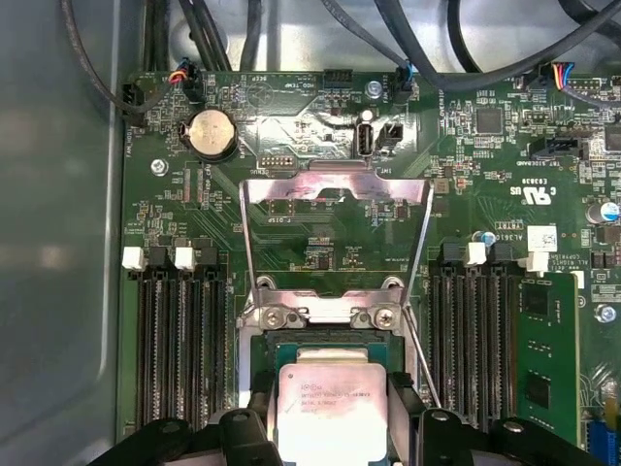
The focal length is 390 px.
camera range to the spot at (118,92): 16 cm.
depth to the green motherboard @ (292,127): 17 cm.
depth reading for the spot at (473,184): 17 cm.
farther item, the spot at (73,386) vs the spot at (602,408): The spot at (602,408).
